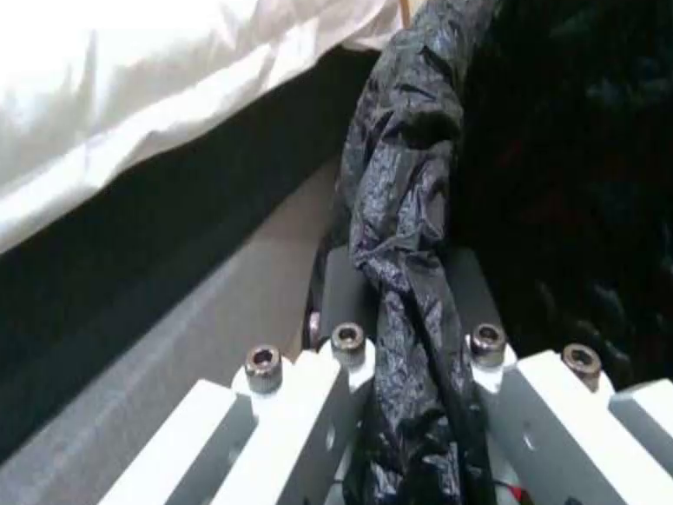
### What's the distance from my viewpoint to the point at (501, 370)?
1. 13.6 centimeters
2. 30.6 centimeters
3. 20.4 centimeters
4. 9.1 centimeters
4

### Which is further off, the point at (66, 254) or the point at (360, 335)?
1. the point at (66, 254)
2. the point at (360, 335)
1

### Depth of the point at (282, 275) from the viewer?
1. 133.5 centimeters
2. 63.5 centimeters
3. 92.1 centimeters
2

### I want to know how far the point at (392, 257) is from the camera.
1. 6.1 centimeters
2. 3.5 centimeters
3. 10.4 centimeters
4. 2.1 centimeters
3

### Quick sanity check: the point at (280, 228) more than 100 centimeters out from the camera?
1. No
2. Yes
1

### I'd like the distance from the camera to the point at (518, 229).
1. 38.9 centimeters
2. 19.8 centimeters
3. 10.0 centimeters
2

